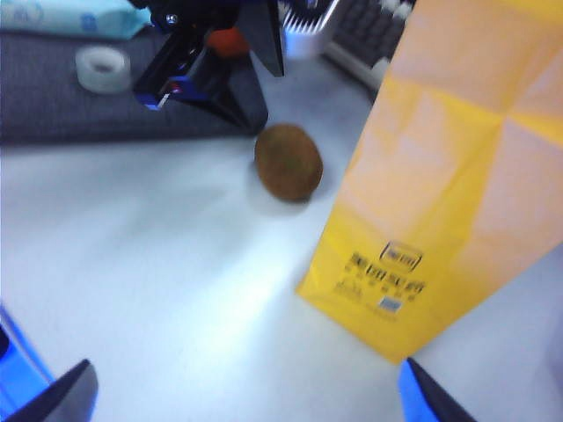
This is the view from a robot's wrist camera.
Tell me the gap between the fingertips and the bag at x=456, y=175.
approx. 122 millimeters
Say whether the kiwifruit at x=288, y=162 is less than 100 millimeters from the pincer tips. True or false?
false
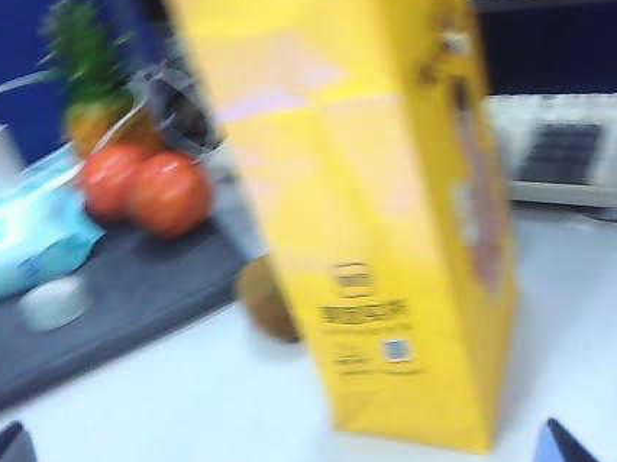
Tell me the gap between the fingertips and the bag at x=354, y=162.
approx. 207 millimeters
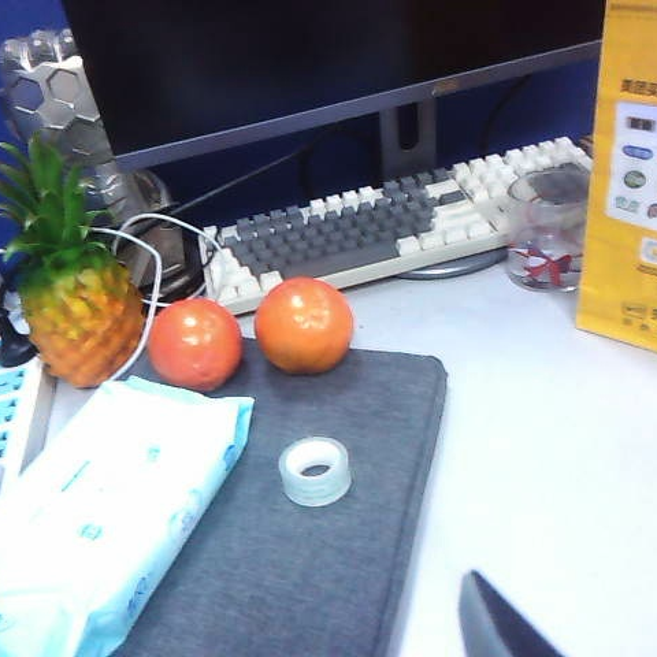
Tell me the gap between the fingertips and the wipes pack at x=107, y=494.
approx. 314 millimeters
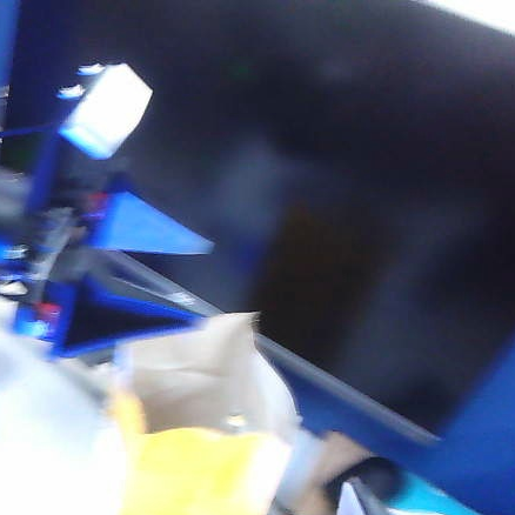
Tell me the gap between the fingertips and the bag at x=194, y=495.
approx. 261 millimeters
